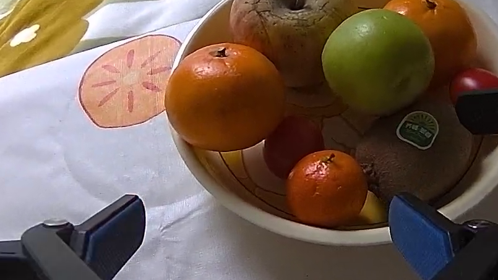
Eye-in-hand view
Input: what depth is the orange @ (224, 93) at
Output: 207 mm
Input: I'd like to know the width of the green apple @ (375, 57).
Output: 50 mm
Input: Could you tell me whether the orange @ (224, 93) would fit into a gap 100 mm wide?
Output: yes
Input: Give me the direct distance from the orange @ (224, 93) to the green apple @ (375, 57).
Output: 70 mm
